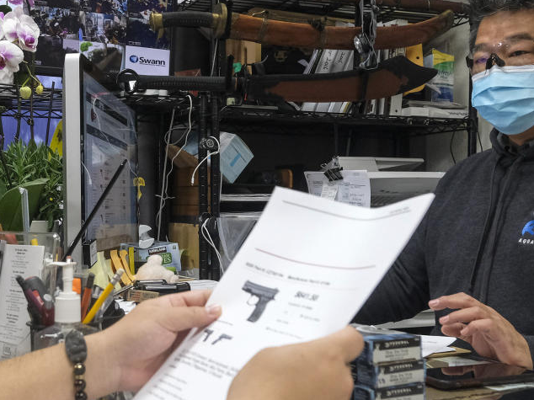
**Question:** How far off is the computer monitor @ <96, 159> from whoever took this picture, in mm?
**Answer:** 1330

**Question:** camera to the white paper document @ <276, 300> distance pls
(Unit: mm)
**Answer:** 722

